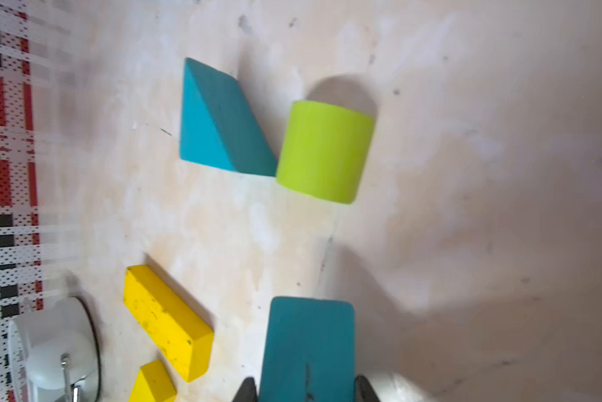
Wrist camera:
Using the lime-green rounded wooden stub as the anchor, say whether the teal triangle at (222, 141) is right or left of it in the image.
=> left
Is the width of the lime-green rounded wooden stub under 1.2 centimetres? Write 1 for yes and 0 for no.
=> 0
